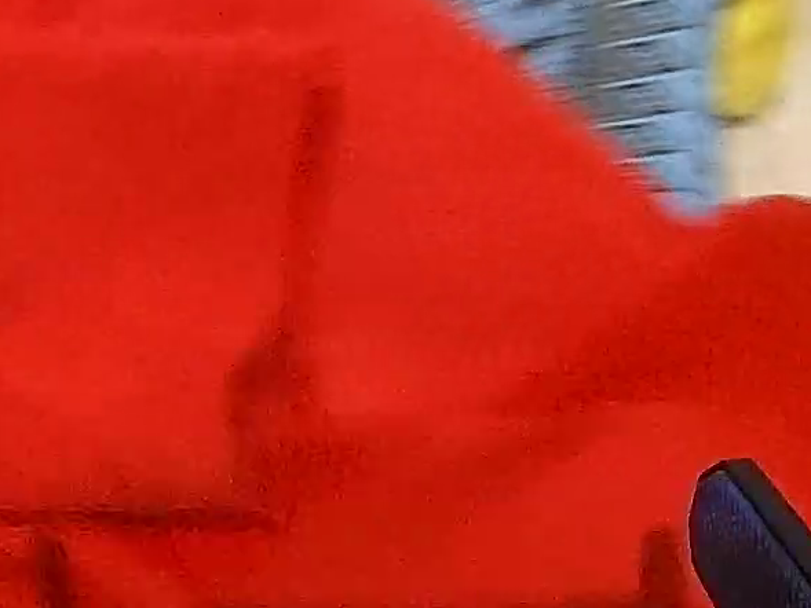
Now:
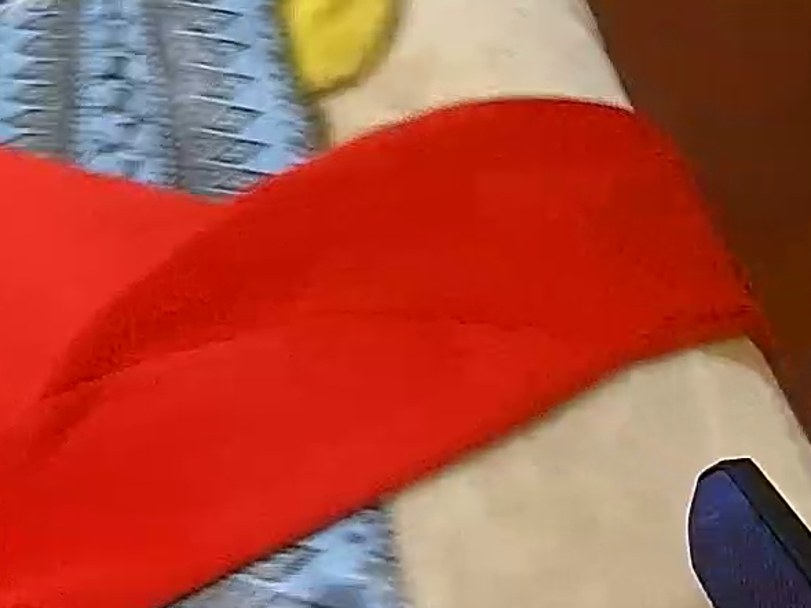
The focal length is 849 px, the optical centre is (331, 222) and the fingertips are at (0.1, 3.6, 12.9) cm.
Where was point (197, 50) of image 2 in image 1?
out of view
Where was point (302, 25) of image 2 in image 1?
[737, 39]
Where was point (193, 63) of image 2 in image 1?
[625, 9]
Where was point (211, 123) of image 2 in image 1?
[630, 86]
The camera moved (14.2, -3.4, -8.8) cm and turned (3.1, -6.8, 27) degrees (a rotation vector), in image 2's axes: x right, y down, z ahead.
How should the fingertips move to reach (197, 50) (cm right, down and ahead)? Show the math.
Match in image 1: out of view, so can't triangulate
Depth ≈ 33.7 cm
Right of the camera ≈ -5.4 cm
Down from the camera ≈ -7.0 cm
Offset = (right, down, depth) - fingertips = (-5.4, -7.0, 33.7) - (0.1, 3.6, 12.9) = (-5.5, -10.6, 20.8) cm
Between the fingers? no
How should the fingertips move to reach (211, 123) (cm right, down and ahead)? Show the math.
Match in image 1: (630, 86)
Lens distortion: significant, but it mostly cancels in the depth
With the camera's turn undone = (630, 86) rotated by (-3.1, 6.8, -27) degrees = (652, -22)
Parallax in x = 652 - 211 = 441 px
Pixels from centre = 652 - 331 = 321 px
Depth = (focal length · move right - pixels from centre · move ahead) / parallax = (849 · 14.2 - 321 · (-8.8)) / 441 = (12055.8 - (-2824.8)) / 441 = 14880.6 / 441 = 33.7 cm
Right of the camera = (x - centre x) · depth / focal length = (211 - 331) · 33.7 / 849 = -4.8 cm
Down from the camera = (y - centre y) · depth / focal length = (123 - 222) · 33.7 / 849 = -3.9 cm
Offset = (right, down, depth) - fingertips = (-4.8, -3.9, 33.7) - (0.1, 3.6, 12.9) = (-4.9, -7.5, 20.8) cm
Between the fingers? no
